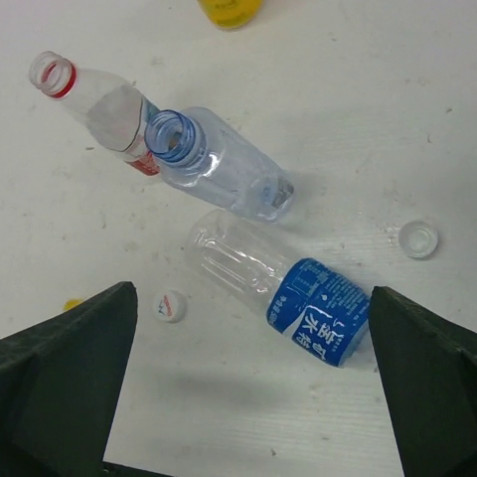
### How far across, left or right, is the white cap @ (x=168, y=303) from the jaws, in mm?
Approximately 91 mm left.

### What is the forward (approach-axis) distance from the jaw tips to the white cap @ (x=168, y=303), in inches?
5.9 in.

